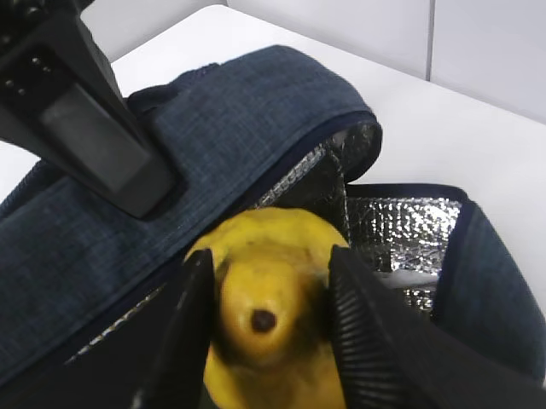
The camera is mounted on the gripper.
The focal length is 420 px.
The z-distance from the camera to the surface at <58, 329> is 141 millimeters.
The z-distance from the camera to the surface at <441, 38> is 428 millimeters.
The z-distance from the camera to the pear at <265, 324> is 103 millimeters.
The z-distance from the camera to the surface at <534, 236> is 309 millimeters.
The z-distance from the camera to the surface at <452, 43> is 419 millimeters.
